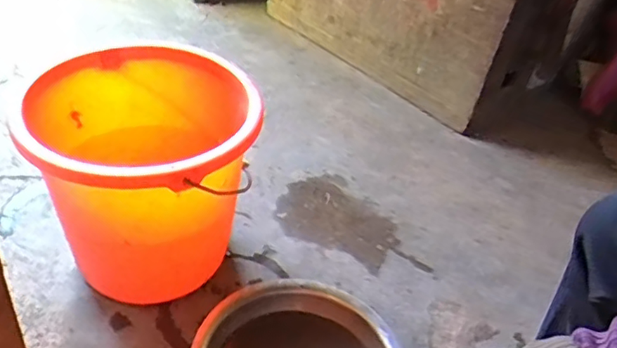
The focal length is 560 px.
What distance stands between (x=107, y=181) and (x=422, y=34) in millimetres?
922

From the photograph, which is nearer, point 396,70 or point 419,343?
point 419,343

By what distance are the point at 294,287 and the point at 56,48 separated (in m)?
1.018

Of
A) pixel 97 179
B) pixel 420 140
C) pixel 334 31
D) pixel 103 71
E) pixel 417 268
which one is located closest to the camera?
pixel 97 179

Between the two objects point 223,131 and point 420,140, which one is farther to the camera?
point 420,140

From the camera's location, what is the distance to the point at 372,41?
1.427 m

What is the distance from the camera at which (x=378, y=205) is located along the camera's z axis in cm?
113.6

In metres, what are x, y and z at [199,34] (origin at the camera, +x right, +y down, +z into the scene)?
(-0.315, -0.403, 1.610)

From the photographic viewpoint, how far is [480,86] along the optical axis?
1.293 metres

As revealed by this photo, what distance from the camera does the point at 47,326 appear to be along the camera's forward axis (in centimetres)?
82.5

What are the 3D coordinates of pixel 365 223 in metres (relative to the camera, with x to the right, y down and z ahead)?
(0.111, 0.095, 1.097)

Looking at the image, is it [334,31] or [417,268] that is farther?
[334,31]

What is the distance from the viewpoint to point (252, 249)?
1.007m

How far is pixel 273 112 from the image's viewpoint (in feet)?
4.231

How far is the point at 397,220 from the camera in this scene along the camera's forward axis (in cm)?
111.4

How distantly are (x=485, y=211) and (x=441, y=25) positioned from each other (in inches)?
17.05

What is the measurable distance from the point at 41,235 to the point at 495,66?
3.295ft

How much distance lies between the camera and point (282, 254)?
1004 mm

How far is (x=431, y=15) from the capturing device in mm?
1312

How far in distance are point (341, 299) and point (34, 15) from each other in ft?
4.189

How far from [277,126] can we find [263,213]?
27.1 cm

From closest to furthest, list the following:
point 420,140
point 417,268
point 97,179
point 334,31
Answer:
point 97,179, point 417,268, point 420,140, point 334,31

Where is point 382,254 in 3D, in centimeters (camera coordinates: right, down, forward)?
(13.5, 14.8, 103.9)
